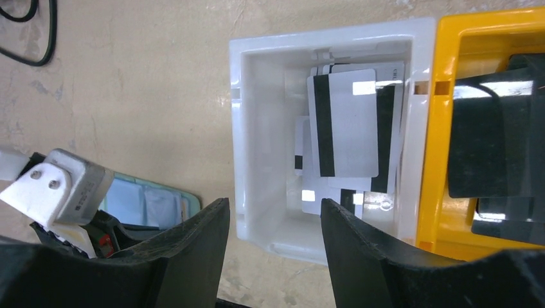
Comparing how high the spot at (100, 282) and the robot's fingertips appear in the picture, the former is lower.
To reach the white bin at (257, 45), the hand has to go left.
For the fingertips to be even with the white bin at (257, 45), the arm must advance 9 cm.
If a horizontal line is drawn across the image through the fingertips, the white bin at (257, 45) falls above it.
